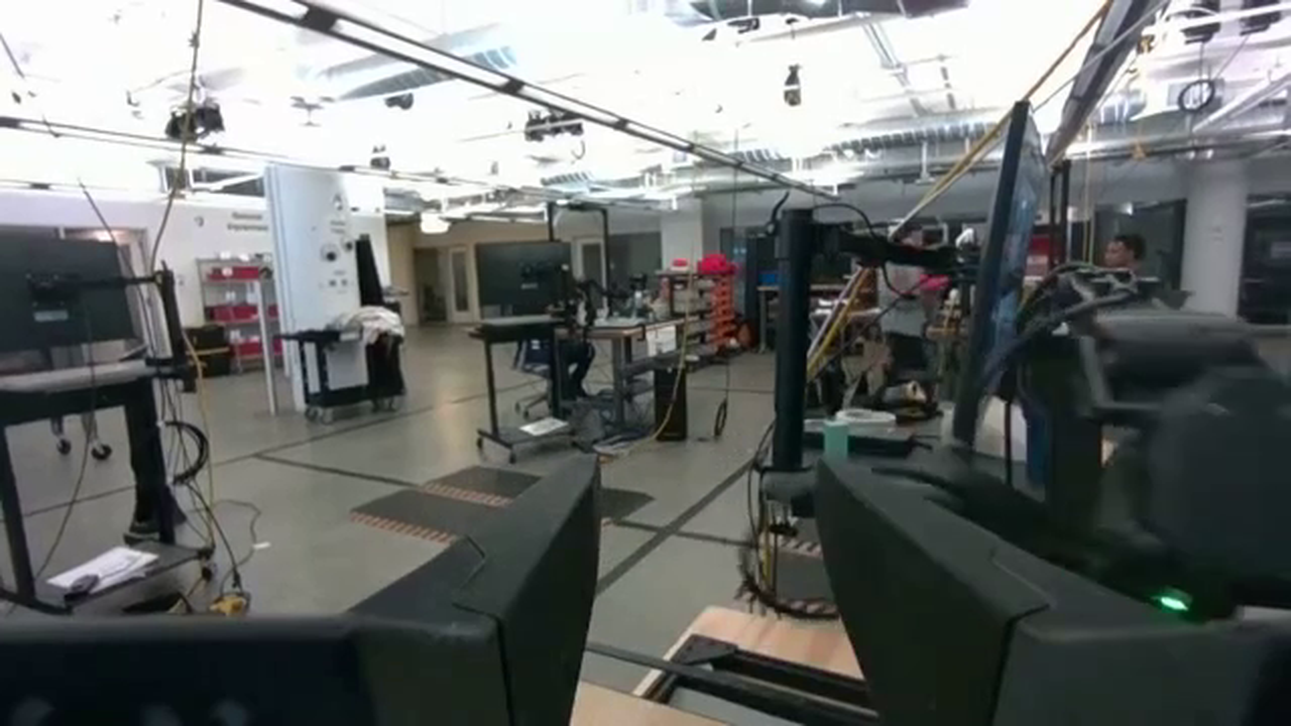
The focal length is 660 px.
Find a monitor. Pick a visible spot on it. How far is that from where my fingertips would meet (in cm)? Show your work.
Where the fingertips would meet: at (712, 483), depth ≈ 11.0 cm
Monitor: at (1001, 269), depth ≈ 86.7 cm
Forward = object depth − fingertip depth = 86.7 − 11.0 = 75.7 cm
Right of the fingertips ≈ 45.7 cm
Down from the fingertips ≈ -15.2 cm
Total distance = √(forward² + right² + down²) = √(75.7² + 45.7² + (-15.2)²) = 89.7 cm
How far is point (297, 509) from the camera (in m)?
3.567
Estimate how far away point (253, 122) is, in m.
5.080
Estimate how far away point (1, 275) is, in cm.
222.7
